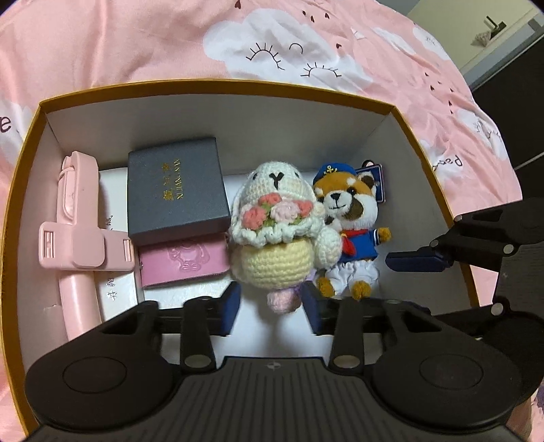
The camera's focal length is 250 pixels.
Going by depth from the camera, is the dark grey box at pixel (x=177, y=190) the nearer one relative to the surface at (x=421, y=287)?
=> yes
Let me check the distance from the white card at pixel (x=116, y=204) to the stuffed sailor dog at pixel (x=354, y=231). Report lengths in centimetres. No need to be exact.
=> approx. 20 cm
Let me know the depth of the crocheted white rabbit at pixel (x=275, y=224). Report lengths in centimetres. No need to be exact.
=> approx. 16 cm
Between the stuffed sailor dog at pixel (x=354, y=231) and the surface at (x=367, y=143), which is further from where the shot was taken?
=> the surface at (x=367, y=143)
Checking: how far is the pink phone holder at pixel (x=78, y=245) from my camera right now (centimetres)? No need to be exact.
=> approx. 12 cm
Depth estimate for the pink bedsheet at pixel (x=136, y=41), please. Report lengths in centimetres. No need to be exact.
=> approx. 19 cm
